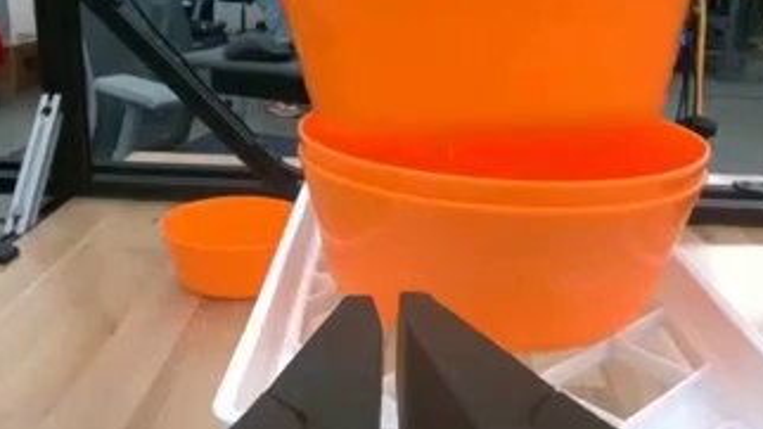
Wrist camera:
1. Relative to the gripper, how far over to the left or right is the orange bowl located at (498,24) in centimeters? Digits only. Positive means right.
2.8
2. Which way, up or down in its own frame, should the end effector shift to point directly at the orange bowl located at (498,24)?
up
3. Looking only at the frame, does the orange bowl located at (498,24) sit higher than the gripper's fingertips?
yes
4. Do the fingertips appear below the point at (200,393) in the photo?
no
